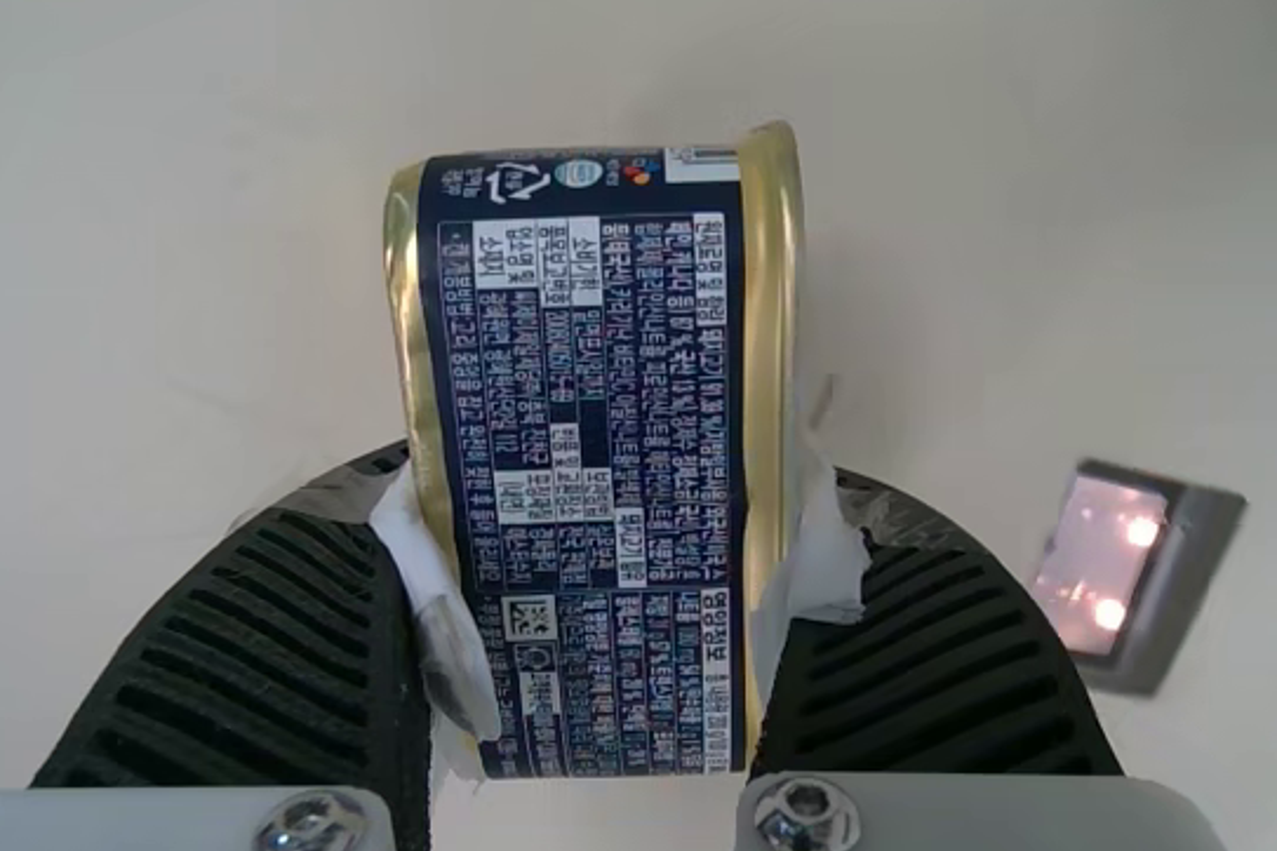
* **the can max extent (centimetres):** 8
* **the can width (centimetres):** 4
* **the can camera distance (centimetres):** 10
